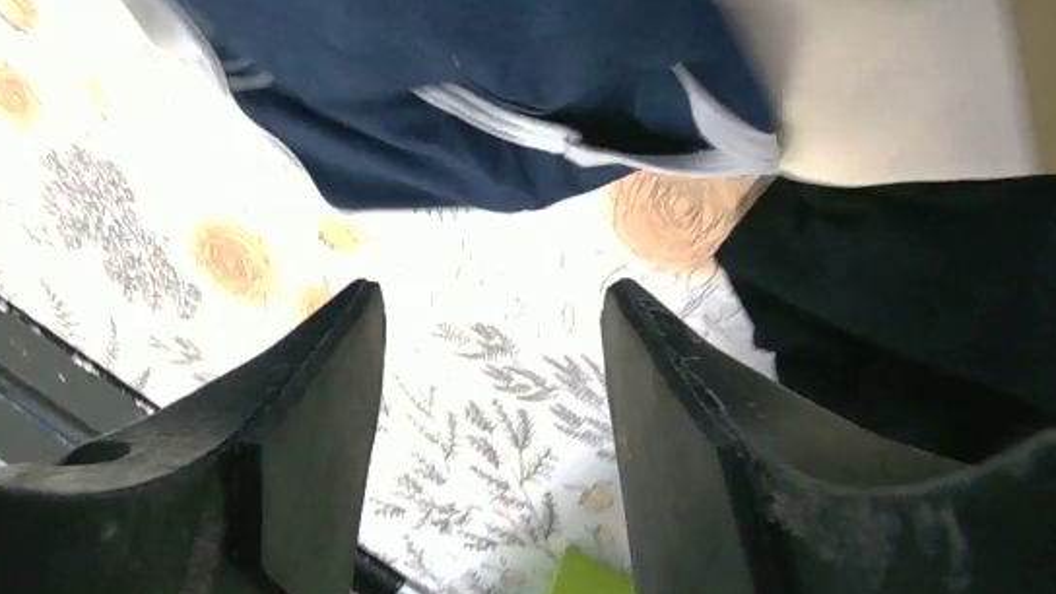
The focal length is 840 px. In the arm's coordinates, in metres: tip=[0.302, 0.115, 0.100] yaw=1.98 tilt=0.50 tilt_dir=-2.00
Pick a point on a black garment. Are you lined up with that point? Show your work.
Black garment: at (954, 299)
Spot straight below the gripper: (600, 126)
Offset right in the picture ≈ 0.082 m
Offset up in the picture ≈ -0.016 m
Picture right, in the arm's axes = (cos(yaw), sin(yaw)) = (cos(1.98), sin(1.98)) = (-0.398, 0.917)
Picture up, in the arm's axes = (-sin(yaw), cos(yaw)) = (-0.917, -0.398)
Move = offset right × picture right + offset up × picture up = 0.082 × (-0.398, 0.917) + (-0.016) × (-0.917, -0.398) = (-0.018, 0.082) m
New position = tip + move = (0.302, 0.115) + (-0.018, 0.082) = (0.284, 0.197) m
Distance to move = √((-0.018)² + 0.082²) = 0.084 m
Lined up (within 0.02 m)? 0.084 ≥ 0.02, so no
